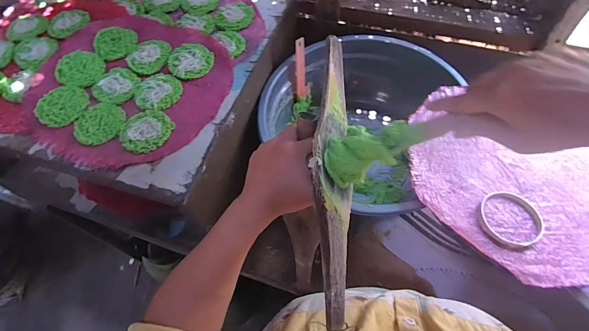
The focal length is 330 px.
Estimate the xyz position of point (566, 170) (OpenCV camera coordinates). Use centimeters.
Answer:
(45.1, 0.8, 54.0)

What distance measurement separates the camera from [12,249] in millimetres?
1297

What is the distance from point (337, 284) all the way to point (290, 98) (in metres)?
0.528

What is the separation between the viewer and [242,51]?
2.043 ft

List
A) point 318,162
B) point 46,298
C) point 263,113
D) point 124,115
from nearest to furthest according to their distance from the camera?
point 318,162, point 124,115, point 263,113, point 46,298

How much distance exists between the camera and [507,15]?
2.537 ft

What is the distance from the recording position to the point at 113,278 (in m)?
1.411

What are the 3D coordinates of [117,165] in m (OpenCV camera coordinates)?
(-0.272, 0.000, 0.504)

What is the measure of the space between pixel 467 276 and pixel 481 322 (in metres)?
0.343

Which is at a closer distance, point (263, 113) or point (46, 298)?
point (263, 113)

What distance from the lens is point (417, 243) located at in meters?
0.664

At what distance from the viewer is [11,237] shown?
1.305 metres

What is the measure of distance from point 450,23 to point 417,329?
0.717m

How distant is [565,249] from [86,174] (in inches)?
28.56

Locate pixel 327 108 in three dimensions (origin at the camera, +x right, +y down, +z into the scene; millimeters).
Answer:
(34, -60, 337)

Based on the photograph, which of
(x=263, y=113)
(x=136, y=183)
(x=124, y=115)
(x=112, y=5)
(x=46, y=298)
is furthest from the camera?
(x=46, y=298)

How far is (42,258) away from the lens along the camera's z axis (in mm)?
1368

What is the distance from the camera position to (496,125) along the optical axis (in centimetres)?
26.1

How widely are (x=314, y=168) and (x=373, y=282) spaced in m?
0.423

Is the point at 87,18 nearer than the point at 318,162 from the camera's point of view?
No

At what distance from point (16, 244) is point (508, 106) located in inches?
66.65

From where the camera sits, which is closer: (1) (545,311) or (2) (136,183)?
(2) (136,183)

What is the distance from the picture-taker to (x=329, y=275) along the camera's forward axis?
0.285 meters
